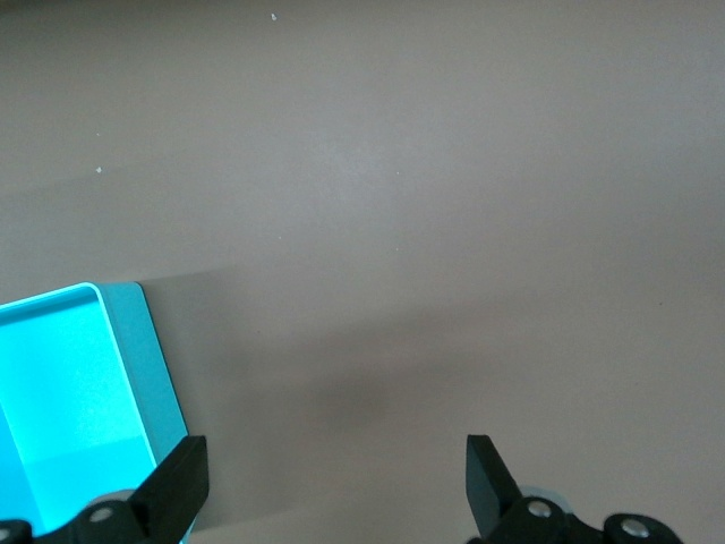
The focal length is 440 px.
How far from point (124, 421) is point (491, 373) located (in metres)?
0.478

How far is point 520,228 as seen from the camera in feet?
1.783

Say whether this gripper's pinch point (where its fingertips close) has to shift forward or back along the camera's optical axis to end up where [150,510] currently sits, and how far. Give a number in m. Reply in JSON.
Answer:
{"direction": "back", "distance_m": 0.051}

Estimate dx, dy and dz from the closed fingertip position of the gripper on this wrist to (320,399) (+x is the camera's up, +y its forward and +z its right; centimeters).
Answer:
(-9.6, 40.2, -4.9)

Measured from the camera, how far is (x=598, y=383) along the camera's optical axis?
56.6 cm

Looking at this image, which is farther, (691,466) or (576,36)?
(691,466)

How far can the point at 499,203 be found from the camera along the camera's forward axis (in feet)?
1.771

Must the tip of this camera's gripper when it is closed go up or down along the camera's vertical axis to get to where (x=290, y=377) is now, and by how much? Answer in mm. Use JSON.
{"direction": "down", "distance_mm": 67}

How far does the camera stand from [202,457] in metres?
0.144

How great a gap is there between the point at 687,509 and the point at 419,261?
495 millimetres

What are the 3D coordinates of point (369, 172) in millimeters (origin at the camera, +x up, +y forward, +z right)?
(127, 535, 5)

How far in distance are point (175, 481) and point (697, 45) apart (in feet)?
2.251

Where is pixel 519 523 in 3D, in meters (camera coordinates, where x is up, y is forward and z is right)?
(-0.056, 0.099, 0.035)

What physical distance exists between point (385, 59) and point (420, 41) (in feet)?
0.153

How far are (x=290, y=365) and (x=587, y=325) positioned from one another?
0.382 metres

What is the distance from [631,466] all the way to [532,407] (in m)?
0.159

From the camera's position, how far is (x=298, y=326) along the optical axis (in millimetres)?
555

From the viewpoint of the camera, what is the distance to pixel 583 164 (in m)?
0.535

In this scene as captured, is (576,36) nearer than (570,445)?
Yes

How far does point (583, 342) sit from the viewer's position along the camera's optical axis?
56.0 centimetres

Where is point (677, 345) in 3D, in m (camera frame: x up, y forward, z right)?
(-0.088, 0.561, 0.402)

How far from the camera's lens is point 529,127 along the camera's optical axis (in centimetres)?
53.0

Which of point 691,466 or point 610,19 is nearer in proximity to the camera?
point 610,19

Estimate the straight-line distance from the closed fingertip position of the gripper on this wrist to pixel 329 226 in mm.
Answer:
399

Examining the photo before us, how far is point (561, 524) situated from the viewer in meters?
0.099
